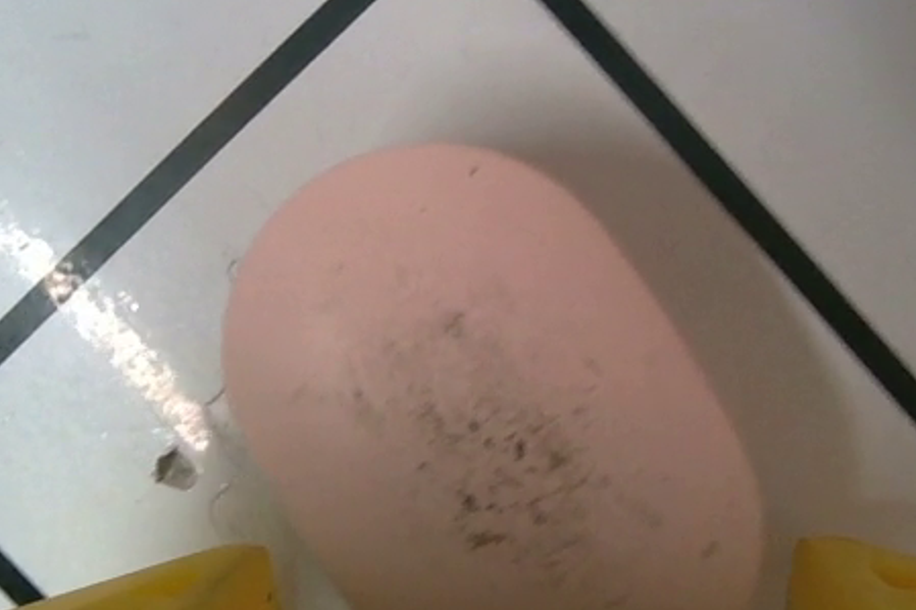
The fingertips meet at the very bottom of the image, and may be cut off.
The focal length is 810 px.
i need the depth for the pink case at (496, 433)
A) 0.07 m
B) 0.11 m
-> A)
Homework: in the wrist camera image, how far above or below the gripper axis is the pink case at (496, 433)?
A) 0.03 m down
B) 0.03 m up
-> B)
